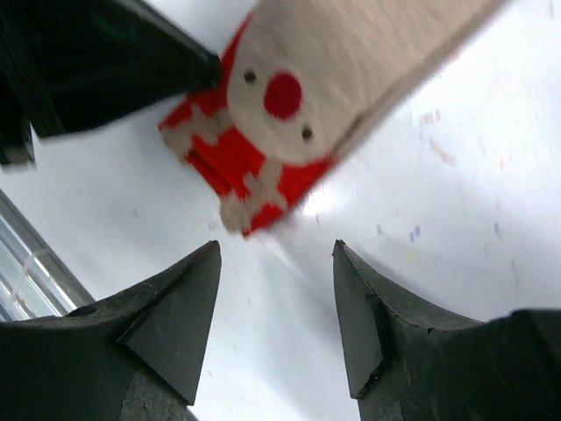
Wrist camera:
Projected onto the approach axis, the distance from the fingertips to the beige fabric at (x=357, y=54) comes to 6 centimetres.
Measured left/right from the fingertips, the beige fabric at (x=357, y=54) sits 3 centimetres to the right.
